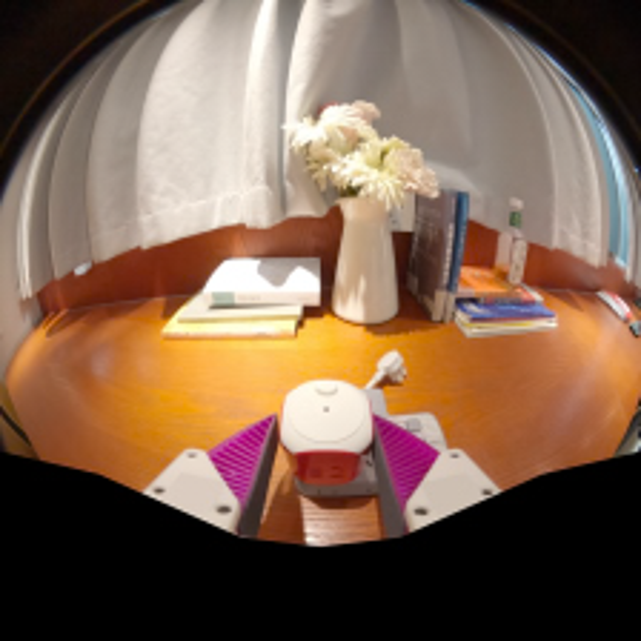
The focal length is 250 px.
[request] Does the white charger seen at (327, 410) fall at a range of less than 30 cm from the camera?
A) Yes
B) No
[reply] A)
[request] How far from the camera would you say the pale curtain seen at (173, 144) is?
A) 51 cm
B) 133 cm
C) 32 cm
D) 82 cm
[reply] C)
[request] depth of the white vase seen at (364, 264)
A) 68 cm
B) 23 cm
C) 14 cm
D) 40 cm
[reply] D)
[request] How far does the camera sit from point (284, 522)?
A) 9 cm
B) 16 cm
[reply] B)
